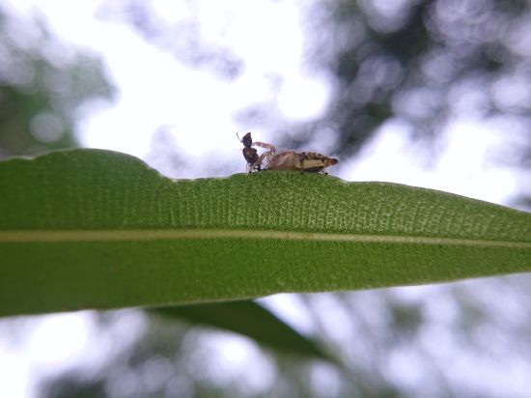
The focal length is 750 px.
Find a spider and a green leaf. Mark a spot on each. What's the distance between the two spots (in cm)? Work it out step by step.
Spider: at (282, 158), depth ≈ 8.0 cm
Green leaf: at (248, 326), depth ≈ 9.1 cm
Difference across the image ≈ 2.0 cm
Depth difference = 9.1 − 8.0 = 1.1 cm
Distance = √(difference across the image² + depth difference²) = √(2.0² + 1.1²) = 2.3 cm
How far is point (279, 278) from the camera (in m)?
0.076
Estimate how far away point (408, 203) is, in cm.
7.4
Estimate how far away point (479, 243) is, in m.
0.075
